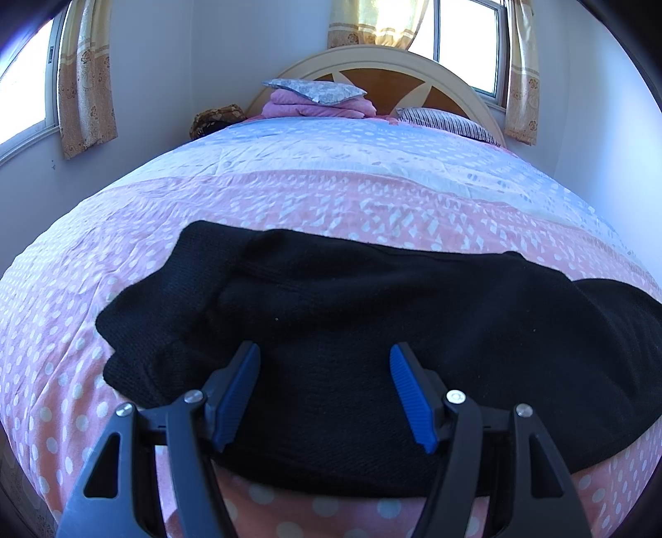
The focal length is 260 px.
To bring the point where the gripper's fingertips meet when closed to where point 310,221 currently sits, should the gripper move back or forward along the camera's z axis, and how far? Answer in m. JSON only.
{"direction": "forward", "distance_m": 0.100}

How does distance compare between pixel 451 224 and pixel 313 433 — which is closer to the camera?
pixel 313 433

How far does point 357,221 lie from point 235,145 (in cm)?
46.5

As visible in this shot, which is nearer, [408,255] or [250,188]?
[408,255]

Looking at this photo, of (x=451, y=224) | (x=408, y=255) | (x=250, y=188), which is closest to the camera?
(x=408, y=255)

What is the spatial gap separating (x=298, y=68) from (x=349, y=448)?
6.378 ft

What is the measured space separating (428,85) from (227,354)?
189.5 cm

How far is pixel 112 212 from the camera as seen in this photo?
0.251 metres

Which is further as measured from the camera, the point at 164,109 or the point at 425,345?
the point at 164,109

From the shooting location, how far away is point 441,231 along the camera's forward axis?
229mm

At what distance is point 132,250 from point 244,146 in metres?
0.409

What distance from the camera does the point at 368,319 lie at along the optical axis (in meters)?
0.127

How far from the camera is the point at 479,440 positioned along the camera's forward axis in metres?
0.047

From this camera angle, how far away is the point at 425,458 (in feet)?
0.246

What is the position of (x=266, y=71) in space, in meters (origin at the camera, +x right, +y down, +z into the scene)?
(-0.400, -1.491, 1.301)

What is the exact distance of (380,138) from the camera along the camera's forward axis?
67.3 centimetres

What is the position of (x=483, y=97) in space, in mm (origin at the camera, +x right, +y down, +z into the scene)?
(1195, -1384, 1225)

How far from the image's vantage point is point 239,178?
12.86 inches

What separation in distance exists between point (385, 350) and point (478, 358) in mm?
50

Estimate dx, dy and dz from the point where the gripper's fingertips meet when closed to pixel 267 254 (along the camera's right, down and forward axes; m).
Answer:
(-0.033, -0.051, 0.016)

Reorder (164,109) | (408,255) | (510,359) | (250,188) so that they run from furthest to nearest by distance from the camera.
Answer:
(164,109)
(250,188)
(408,255)
(510,359)

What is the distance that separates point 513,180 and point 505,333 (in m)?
0.578

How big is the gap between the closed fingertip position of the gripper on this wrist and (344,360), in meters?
0.021

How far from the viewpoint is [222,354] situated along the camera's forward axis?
0.349ft

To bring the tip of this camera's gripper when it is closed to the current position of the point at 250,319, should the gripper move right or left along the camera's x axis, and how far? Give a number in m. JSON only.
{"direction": "left", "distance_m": 0.035}

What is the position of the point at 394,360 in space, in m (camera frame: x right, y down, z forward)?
(0.031, 0.033, 0.102)

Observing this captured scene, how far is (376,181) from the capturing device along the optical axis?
316 mm
